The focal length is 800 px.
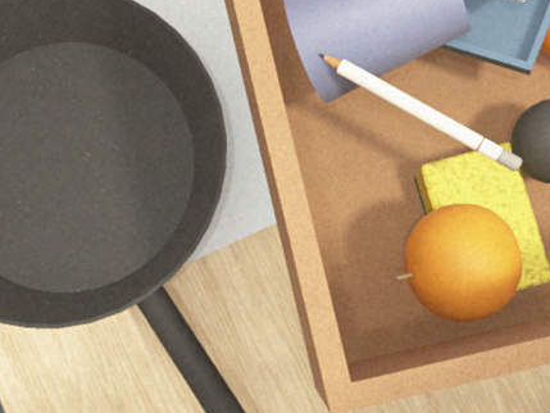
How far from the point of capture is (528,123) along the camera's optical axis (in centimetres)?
52.0

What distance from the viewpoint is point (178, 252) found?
54.3 centimetres

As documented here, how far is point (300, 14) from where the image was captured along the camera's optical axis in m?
0.485

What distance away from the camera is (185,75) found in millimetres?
570

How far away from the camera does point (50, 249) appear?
0.574 m

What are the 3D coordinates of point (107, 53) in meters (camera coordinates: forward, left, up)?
(0.598, 0.124, 0.113)

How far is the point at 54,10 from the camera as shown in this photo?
1.900ft

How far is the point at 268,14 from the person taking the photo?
603 mm

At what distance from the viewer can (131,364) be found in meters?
0.563

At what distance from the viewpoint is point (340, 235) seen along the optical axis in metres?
0.573
